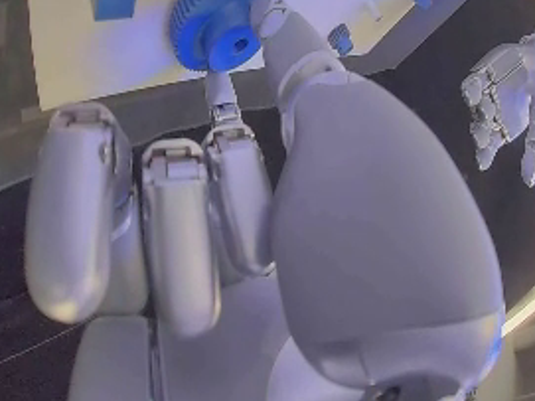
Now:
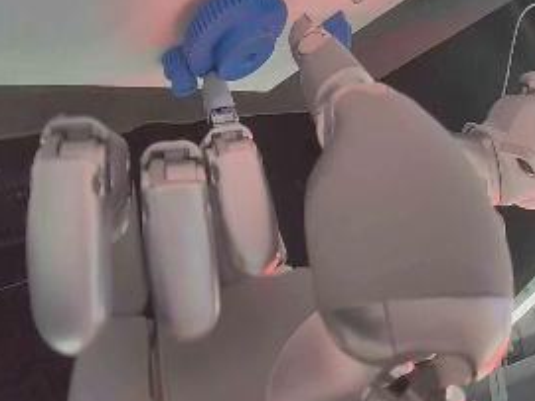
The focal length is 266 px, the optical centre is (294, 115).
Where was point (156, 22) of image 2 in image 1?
[335, 9]
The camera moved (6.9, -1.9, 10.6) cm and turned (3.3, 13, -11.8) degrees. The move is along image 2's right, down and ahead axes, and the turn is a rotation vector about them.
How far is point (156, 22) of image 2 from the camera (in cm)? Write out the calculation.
Same point in image 1: (335, 9)
Lens distortion: too large to triangulate
Depth by eye ≈ 12.5 cm
